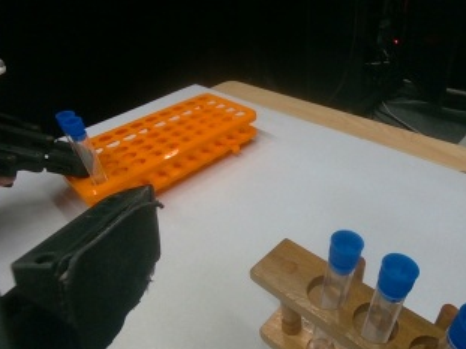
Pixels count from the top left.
Operator: What does the blue cap at (345,246) measure lengthwise? No need to be exact. Write numbers in words.
Robot: two centimetres
Operator: Which sits further from the lens, the orange rack at (153,150) or the wooden stand at (288,271)?
Robot: the orange rack
Operator: Determine whether the blue cap at (345,246) is wider than 3 centimetres.
Robot: no
Operator: Tell me: the blue cap at (345,246) or the blue-capped tube at (69,123), which is nearer the camera?
Robot: the blue cap
